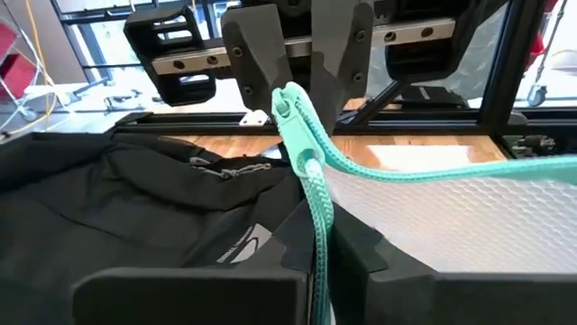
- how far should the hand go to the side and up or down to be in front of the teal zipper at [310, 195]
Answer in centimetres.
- Left by 0.4 cm; up by 1.7 cm.
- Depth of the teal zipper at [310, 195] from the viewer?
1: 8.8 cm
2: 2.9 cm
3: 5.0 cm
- 1
